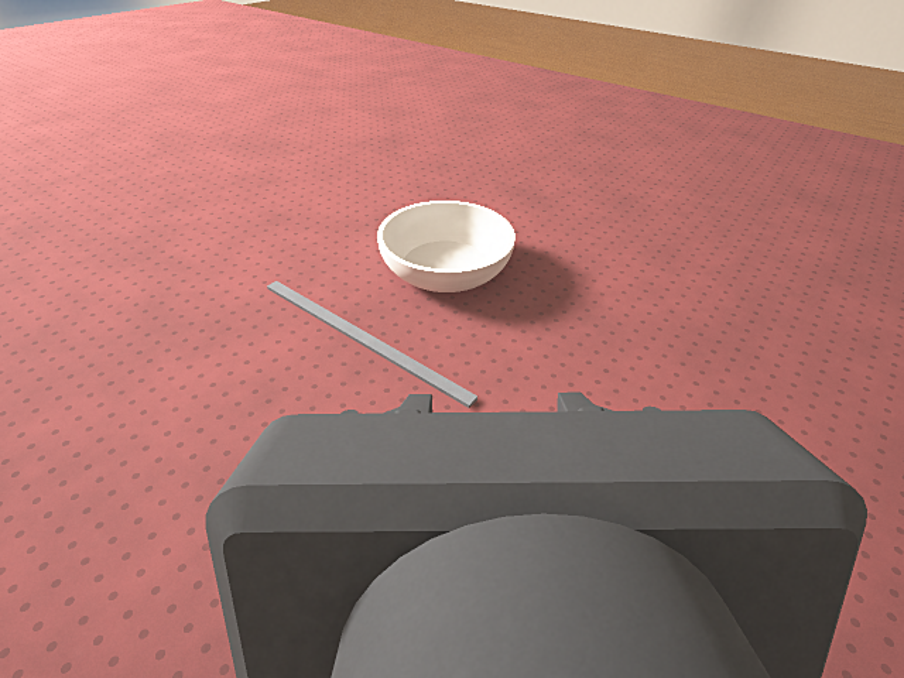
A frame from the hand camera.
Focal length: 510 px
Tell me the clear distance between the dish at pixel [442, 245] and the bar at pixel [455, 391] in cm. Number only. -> 6
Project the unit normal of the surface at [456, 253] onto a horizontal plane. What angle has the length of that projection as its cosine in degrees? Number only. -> 90
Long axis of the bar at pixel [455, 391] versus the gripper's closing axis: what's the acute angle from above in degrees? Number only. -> 37
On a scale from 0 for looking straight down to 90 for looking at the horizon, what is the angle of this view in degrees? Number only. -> 48
